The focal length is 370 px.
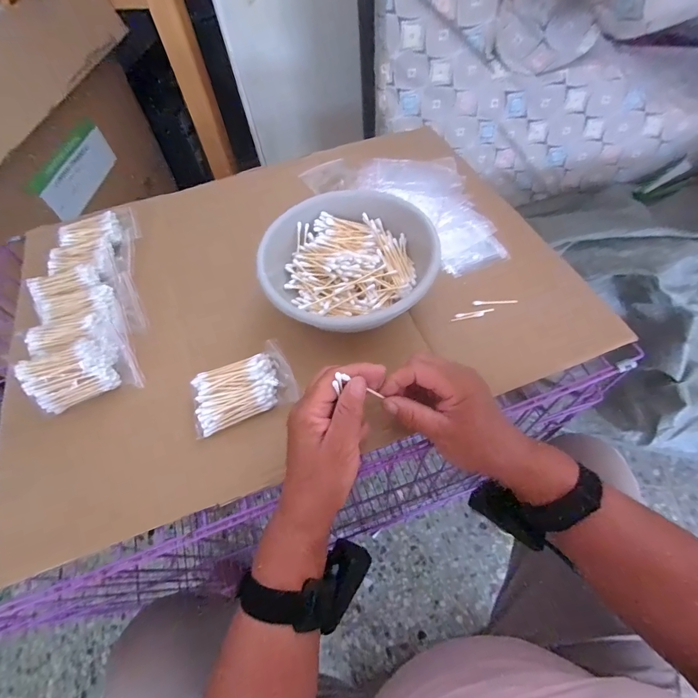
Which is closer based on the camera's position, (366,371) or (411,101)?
(366,371)

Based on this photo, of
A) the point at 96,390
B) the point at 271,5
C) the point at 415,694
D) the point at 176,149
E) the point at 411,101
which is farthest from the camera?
the point at 176,149

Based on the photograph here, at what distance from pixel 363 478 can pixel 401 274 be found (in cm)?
58.6

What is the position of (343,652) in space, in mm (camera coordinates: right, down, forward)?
(-11, 602, 732)

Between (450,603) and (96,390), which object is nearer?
(96,390)

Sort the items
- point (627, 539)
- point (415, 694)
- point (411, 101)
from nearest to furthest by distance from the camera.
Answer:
point (627, 539)
point (415, 694)
point (411, 101)

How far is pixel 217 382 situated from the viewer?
37.2 cm

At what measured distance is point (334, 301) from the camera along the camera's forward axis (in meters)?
0.415

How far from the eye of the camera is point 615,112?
0.681 meters

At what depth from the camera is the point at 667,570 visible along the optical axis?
26.7 centimetres

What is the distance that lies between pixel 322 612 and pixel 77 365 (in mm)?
328

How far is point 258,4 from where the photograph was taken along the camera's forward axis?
2.655 ft

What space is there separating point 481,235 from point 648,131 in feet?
1.752

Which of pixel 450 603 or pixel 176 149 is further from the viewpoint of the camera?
pixel 176 149

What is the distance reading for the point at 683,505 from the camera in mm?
849

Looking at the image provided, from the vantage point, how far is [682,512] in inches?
33.22

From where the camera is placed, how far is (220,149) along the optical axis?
1.190m

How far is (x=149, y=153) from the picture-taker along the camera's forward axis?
1.118 m

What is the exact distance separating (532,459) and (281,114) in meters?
1.044

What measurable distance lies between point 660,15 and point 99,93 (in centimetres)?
114.5

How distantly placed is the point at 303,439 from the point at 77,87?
108.4 centimetres

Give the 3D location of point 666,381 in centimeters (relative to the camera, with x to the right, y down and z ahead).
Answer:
(58.1, 6.0, 67.6)

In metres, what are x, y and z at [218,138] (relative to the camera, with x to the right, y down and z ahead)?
(-0.412, -0.666, 1.170)
